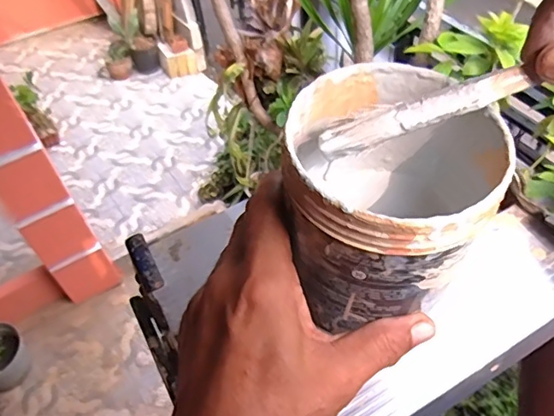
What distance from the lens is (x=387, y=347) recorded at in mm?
259

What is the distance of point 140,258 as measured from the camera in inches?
14.02

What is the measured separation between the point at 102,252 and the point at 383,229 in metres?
2.46

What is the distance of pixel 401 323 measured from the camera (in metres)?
0.27

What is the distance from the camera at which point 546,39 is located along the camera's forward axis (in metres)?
0.21

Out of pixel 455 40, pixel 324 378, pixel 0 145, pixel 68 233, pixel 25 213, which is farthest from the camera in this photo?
pixel 68 233

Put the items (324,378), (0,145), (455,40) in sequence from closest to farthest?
(324,378) < (455,40) < (0,145)

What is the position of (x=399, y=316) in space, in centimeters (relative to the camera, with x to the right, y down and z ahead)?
(6.4, 5.7, 26.7)

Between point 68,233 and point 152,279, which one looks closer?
point 152,279

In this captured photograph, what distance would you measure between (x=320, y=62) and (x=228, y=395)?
1.87m

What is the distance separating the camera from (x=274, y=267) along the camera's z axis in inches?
9.53

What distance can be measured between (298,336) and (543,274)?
0.20m

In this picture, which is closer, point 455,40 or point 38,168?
point 455,40

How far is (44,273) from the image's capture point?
2.58 metres

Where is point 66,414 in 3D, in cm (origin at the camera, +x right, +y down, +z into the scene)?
(-94.6, 92.7, 229.7)

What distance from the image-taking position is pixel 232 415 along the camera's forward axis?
0.737ft

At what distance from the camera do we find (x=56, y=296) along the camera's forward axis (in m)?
2.58

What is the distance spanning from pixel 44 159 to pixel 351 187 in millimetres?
1952

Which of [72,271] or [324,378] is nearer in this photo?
[324,378]

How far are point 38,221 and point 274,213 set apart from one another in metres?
2.16

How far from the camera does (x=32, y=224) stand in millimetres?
2163

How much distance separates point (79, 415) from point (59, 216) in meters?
0.91

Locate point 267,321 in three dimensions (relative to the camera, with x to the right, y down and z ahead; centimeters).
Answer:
(-0.4, 5.1, 23.2)
